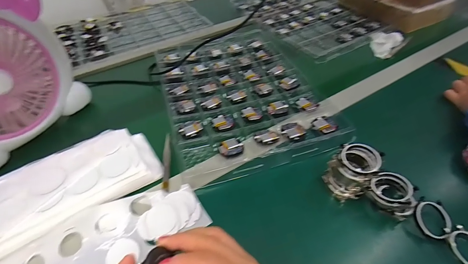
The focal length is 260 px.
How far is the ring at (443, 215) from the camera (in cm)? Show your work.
Opposite edges: (433, 201), (433, 238)
Real size ~ 4.7 cm
Apparent size = 238 - 201 = 37 px
Depth = focal length * real size / apparent size = 260 * 4.7 / 37 = 33.0 cm
